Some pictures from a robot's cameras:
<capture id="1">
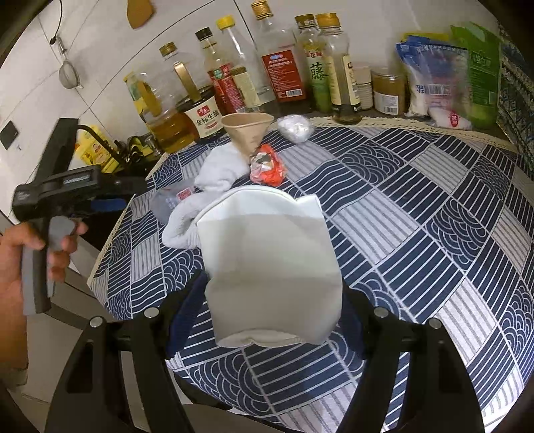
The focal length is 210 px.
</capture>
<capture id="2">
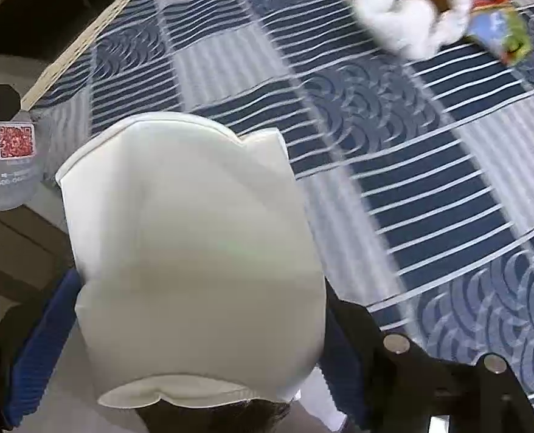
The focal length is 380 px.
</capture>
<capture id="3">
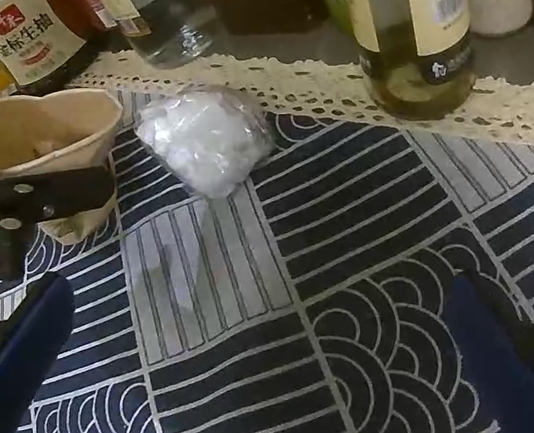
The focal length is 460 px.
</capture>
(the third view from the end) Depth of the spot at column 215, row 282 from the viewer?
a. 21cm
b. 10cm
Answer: b
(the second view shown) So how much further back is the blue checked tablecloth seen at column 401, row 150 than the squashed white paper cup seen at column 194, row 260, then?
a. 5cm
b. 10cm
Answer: b
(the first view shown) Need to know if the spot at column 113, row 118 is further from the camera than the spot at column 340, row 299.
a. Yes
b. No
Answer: a
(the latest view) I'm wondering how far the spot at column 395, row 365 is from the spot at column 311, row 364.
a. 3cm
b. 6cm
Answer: a
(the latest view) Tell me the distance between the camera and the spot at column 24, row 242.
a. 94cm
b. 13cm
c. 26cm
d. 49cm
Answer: b
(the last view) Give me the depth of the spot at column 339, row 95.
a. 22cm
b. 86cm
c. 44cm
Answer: a
